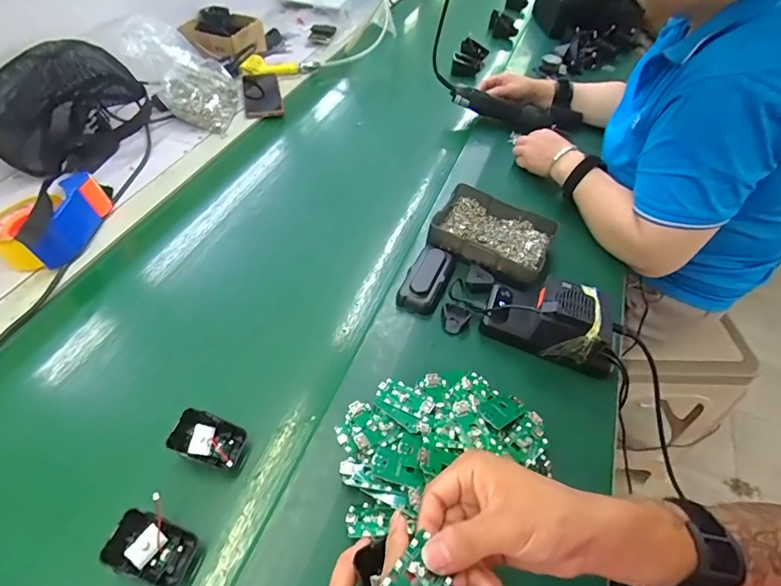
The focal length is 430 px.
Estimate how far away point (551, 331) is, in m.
0.469
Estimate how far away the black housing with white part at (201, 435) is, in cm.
42.8
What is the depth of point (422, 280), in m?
0.559
